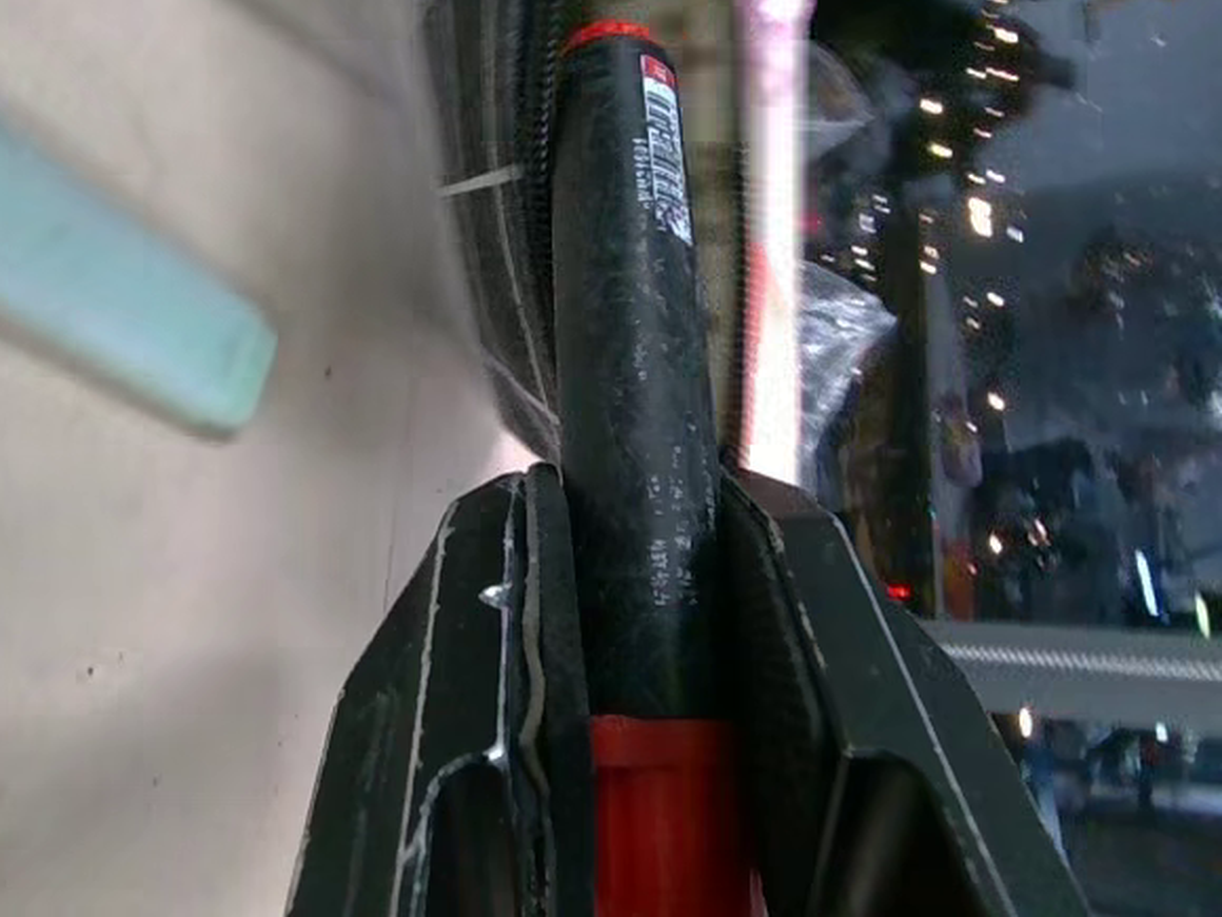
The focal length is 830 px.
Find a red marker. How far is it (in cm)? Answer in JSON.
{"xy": [637, 433], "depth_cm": 8.5}
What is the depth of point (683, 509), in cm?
8.1
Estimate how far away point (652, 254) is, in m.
0.10
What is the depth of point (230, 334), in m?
0.17
